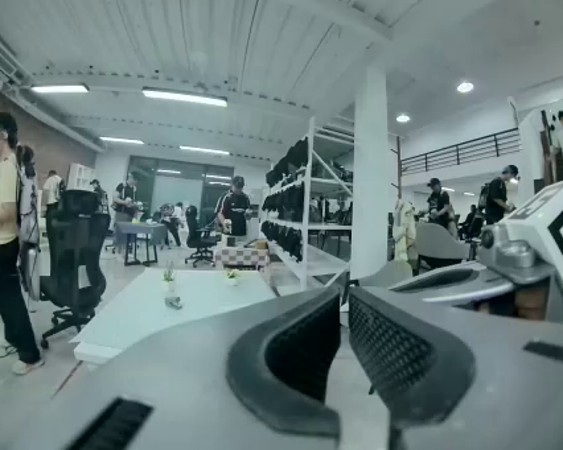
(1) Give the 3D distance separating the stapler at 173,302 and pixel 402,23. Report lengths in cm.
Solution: 250.0 cm
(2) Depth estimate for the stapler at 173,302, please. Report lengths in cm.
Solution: 71.3 cm
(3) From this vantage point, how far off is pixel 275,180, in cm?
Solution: 300.2 cm
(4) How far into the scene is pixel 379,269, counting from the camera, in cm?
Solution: 145.1 cm
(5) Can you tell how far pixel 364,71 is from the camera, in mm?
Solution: 1521 mm
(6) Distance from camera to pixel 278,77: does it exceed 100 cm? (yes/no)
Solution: yes
